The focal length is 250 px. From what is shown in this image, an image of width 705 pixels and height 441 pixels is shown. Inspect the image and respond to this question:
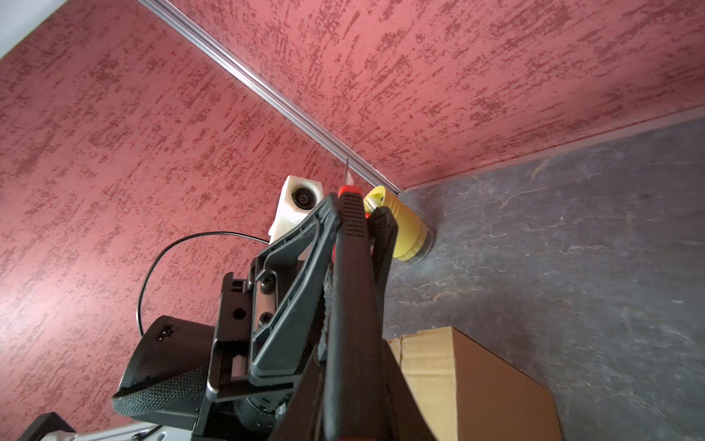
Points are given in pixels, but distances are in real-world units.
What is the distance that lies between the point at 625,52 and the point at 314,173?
0.655 metres

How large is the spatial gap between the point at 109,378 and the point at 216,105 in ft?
2.170

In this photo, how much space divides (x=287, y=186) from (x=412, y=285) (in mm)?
417

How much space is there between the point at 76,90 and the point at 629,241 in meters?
1.026

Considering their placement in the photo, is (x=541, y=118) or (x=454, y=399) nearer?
(x=454, y=399)

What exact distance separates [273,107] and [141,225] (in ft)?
1.471

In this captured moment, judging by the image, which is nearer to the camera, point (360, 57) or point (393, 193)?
point (360, 57)

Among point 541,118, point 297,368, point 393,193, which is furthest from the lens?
point 393,193

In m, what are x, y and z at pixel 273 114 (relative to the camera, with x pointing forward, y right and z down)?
(0.743, -0.224, -0.279)

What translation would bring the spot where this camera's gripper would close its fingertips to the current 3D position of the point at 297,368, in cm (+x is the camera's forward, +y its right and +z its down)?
(2.2, -2.3, 1.7)

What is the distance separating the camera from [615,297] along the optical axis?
264mm

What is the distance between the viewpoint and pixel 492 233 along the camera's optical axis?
1.428 ft

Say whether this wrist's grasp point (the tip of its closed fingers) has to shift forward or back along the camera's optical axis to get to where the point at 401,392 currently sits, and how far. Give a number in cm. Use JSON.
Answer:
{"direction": "back", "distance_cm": 2.5}

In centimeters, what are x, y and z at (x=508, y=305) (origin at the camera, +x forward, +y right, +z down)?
(35.1, 22.7, 12.1)

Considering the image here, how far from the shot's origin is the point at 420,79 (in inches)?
17.89

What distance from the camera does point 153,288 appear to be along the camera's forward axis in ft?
1.960

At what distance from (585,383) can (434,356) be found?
172 mm

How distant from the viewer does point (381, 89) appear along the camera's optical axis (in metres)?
0.520

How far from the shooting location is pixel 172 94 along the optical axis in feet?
2.110

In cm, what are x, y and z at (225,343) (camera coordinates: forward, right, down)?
(13.6, -6.7, 6.6)

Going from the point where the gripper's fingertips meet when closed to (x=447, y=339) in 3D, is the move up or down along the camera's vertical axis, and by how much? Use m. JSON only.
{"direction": "down", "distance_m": 0.052}

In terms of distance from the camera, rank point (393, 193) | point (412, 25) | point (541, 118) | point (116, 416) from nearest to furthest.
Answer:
point (412, 25) → point (541, 118) → point (116, 416) → point (393, 193)

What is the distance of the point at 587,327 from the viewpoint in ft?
0.888

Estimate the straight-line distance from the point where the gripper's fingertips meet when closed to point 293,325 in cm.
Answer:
2.7

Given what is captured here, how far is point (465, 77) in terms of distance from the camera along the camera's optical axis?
412 millimetres

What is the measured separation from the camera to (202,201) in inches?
25.71

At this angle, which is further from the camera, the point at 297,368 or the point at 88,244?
the point at 88,244
